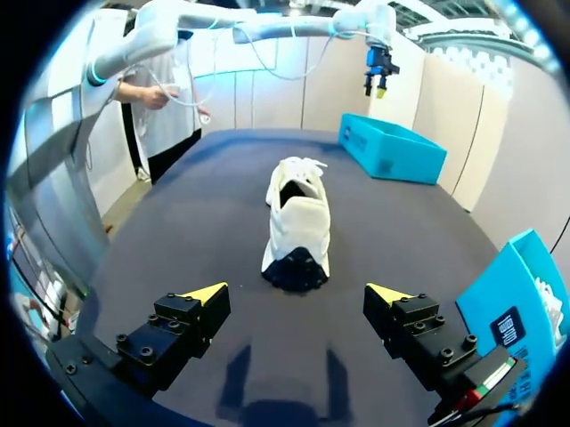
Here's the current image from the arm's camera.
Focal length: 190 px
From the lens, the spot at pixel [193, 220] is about 12.7 in away.
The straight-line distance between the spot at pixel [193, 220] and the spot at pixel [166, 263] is 4.3 in.
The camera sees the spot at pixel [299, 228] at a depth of 7.3 in.
